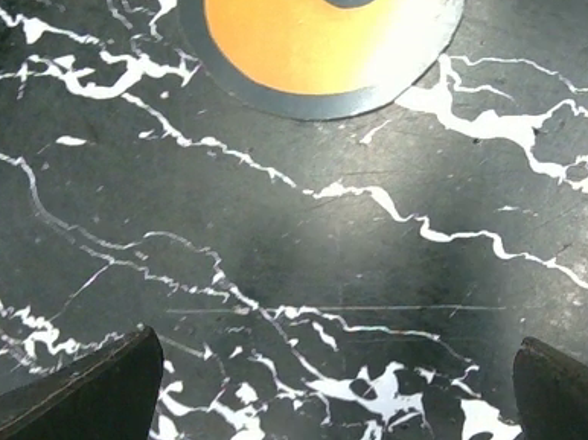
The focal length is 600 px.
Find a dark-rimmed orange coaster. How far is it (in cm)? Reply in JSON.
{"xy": [319, 9], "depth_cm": 19.0}
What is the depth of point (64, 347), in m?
0.218
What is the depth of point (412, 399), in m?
0.205
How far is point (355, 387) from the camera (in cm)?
20.6
